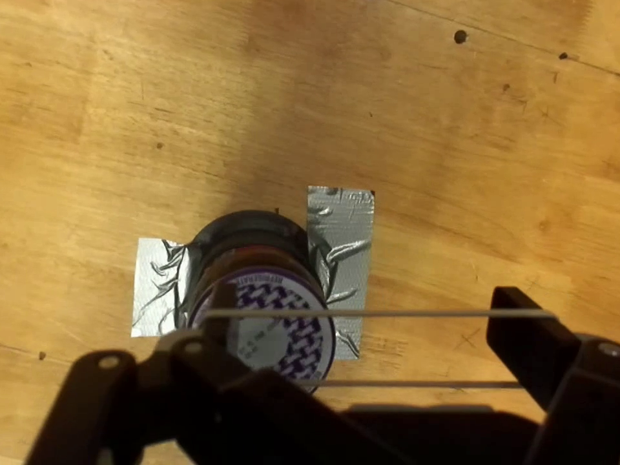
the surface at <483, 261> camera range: 35.1 cm
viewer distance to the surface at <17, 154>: 30.0 cm
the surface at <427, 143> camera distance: 33.7 cm
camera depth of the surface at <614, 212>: 36.0 cm
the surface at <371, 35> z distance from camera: 32.4 cm
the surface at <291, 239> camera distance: 30.7 cm
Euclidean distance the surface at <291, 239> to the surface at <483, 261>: 14.4 cm
